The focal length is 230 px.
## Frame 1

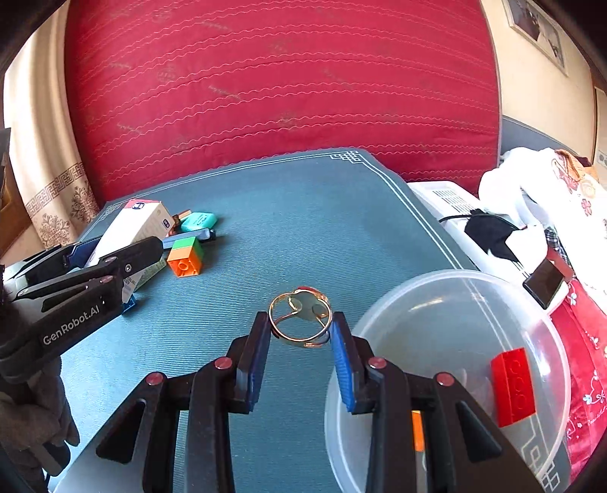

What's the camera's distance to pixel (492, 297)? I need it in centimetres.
16.3
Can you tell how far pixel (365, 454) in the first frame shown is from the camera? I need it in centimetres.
11.1
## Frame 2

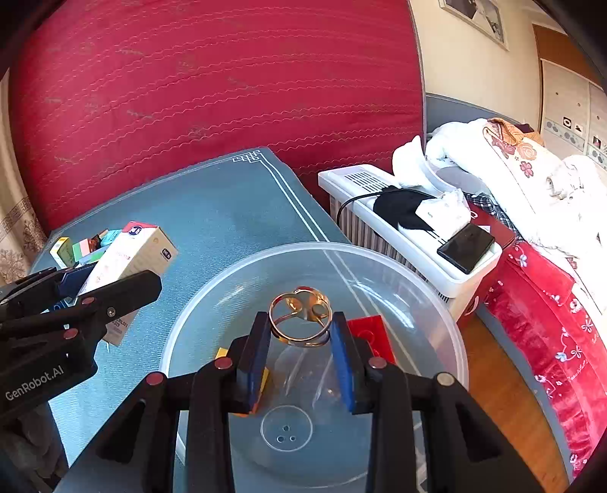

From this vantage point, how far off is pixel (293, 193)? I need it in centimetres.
37.3
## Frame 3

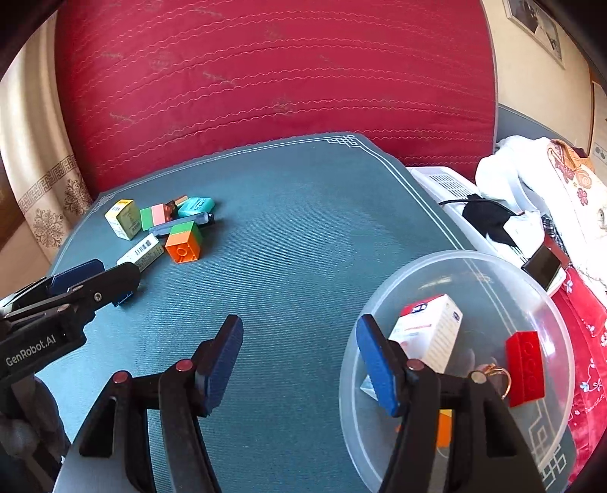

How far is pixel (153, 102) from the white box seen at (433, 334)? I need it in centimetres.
74.7
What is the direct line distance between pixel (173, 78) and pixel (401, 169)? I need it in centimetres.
61.2
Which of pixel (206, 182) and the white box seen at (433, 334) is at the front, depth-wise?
white box seen at (433, 334)
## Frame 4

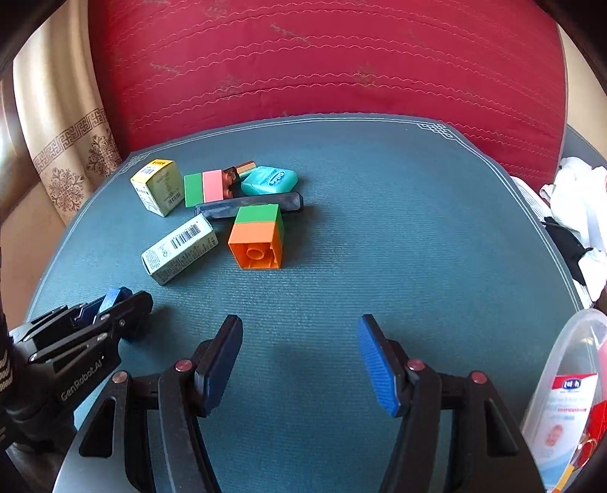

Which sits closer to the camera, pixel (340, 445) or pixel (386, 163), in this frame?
pixel (340, 445)
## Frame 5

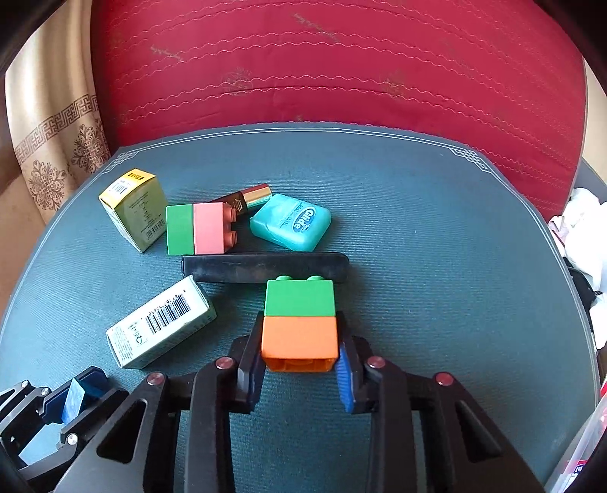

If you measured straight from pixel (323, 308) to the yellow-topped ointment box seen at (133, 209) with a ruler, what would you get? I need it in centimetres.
15.1
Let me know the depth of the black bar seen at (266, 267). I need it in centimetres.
12.3
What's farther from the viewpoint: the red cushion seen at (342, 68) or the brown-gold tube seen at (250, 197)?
red cushion
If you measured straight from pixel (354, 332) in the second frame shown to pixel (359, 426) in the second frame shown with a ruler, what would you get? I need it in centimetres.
7.3
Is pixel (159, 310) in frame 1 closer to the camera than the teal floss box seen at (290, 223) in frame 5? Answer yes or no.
no
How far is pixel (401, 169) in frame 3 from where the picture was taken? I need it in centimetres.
36.3
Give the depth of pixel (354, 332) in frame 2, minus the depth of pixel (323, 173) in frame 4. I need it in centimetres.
-8.9
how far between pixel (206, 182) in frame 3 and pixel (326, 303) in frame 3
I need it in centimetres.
33.5
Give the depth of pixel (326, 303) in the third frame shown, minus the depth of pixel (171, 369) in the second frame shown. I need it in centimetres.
5.9
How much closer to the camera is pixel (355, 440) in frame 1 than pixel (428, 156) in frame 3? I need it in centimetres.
56.4
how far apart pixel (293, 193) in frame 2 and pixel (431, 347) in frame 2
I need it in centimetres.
30.6
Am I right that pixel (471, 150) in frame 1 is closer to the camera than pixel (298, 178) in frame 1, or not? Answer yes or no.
no
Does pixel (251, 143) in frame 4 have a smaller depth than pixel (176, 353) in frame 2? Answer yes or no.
no
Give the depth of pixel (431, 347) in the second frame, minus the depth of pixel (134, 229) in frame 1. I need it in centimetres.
2.3
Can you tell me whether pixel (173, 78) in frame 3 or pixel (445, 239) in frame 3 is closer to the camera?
pixel (445, 239) in frame 3
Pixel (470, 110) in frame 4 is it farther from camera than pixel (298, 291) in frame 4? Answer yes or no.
yes
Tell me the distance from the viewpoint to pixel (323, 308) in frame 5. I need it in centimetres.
10.0
